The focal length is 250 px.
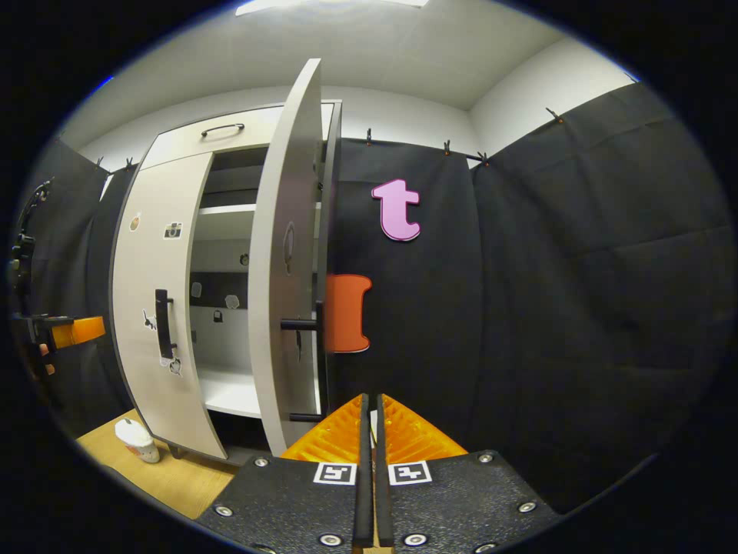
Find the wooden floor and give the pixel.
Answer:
(184, 477)

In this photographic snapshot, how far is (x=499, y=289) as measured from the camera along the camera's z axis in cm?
95.8

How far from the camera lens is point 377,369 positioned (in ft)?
2.843

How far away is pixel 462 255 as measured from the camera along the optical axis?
1.016 metres

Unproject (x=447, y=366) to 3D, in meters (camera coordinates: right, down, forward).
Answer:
(0.327, 0.423, 0.930)

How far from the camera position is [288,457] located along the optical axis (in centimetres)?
6.7

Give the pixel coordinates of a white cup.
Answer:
(134, 440)

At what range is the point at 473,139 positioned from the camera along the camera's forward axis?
1795 mm

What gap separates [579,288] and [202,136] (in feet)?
3.599

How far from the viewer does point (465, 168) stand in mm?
1107

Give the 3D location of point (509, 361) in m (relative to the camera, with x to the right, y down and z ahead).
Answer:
(0.573, 0.385, 0.832)

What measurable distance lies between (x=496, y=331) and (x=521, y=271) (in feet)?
1.001

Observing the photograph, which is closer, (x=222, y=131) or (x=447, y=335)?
(x=222, y=131)

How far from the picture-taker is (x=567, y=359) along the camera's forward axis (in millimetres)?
572

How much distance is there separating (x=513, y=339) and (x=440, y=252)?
1.680 feet

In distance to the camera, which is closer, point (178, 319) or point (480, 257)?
point (178, 319)

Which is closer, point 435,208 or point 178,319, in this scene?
point 178,319

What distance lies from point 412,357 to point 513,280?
0.546 metres

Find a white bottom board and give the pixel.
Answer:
[230, 388]

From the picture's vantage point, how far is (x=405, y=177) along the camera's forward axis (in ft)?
3.339
